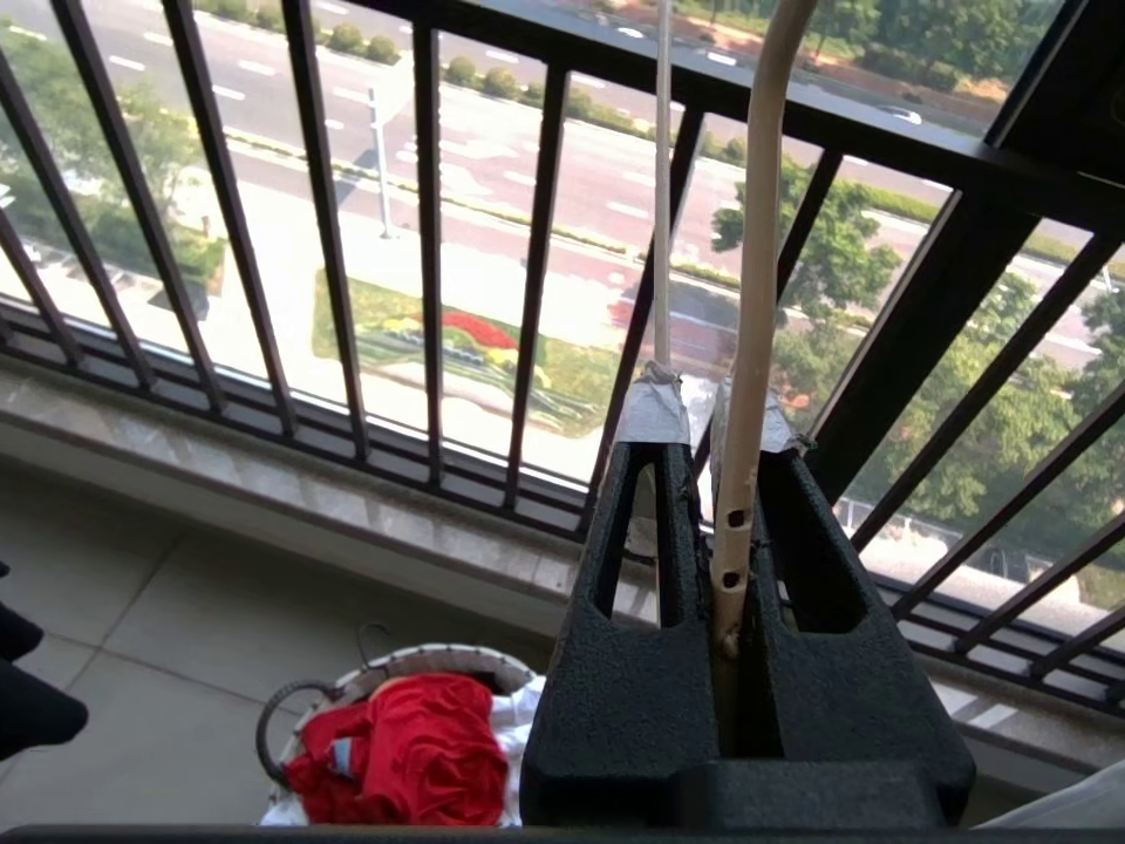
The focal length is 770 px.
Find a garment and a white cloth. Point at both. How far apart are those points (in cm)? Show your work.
Garment: at (399, 763), depth ~ 87.1 cm
White cloth: at (513, 710), depth ~ 99.7 cm
Difference across the image ~ 11.3 cm
Depth difference = 99.7 - 87.1 = 12.6 cm
Distance = sqrt(difference across the image**2 + depth difference**2) = sqrt(11.3**2 + 12.6**2) = 16.9 cm
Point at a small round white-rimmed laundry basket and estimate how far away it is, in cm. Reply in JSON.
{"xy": [476, 660], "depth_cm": 106.6}
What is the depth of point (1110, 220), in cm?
58.9
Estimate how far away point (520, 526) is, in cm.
124.0
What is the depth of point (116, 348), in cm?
125.1
